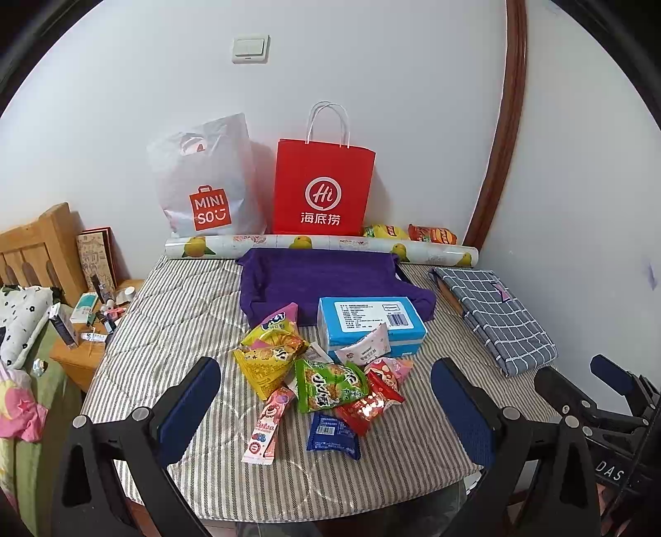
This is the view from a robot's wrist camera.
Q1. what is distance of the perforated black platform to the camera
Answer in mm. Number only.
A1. Not visible

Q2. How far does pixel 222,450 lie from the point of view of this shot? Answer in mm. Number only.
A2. 227

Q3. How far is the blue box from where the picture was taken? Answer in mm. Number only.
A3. 351

